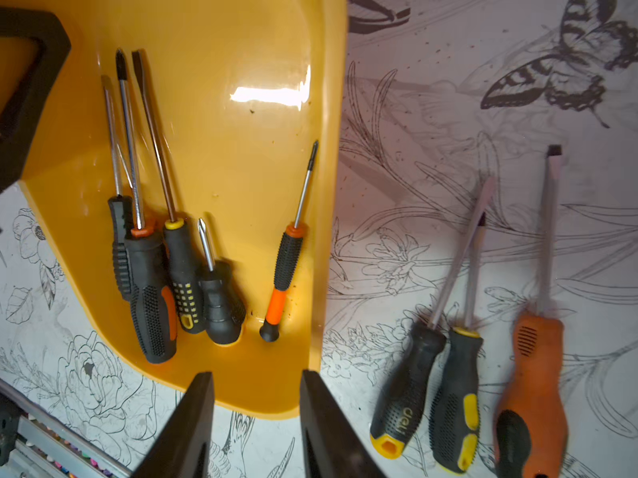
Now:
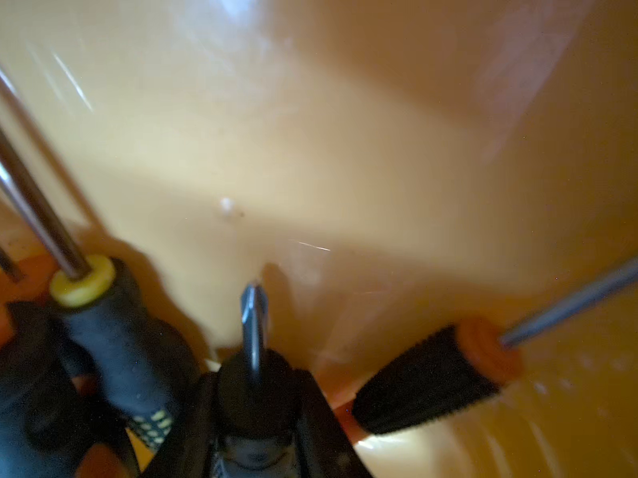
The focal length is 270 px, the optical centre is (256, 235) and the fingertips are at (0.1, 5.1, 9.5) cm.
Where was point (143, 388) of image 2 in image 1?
[185, 269]
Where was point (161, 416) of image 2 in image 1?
[188, 286]
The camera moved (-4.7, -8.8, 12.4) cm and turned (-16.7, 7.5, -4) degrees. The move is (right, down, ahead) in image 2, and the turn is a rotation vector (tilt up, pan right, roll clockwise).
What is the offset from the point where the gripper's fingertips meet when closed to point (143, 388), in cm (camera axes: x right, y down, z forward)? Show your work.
Same point in image 1: (185, 269)
Lens distortion: small
Without the rotation = (185, 269) rotated by (16.7, -7.5, 4) degrees = (145, 183)
Parallax in y = 183 - 388 = -205 px
Pixels from centre = 183 - 235 = -52 px
Depth = (focal length * move down - pixels from centre * move ahead) / parallax = (270 * (-8.8) - (-52) * 12.4) / (-205) = (-2376 - (-644.8)) / (-205) = -1731.2 / (-205) = 8.4 cm
Right of the camera: about -3.5 cm
Down from the camera: about 4.5 cm
From the fingertips = (right, down, depth) - fingertips = (-3.5, 4.5, 8.4) - (0.1, 5.1, 9.5) = (-3.6, -0.6, -1.1) cm
Is that point where the fingertips would close? maybe
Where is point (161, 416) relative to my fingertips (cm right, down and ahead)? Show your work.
Same point in image 1: (188, 286)
Lens distortion: small
Without the rotation = (188, 286) rotated by (16.7, -7.5, 4) degrees = (149, 201)
Parallax in y = 201 - 416 = -215 px
Pixels from centre = 201 - 235 = -34 px
Depth = (focal length * move down - pixels from centre * move ahead) / parallax = (270 * (-8.8) - (-34) * 12.4) / (-215) = (-2376 - (-421.6)) / (-215) = -1954.4 / (-215) = 9.1 cm
Right of the camera: about -3.2 cm
Down from the camera: about 5.7 cm
From the fingertips = (right, down, depth) - fingertips = (-3.2, 5.7, 9.1) - (0.1, 5.1, 9.5) = (-3.3, 0.6, -0.4) cm
Is that point where the fingertips would close? maybe
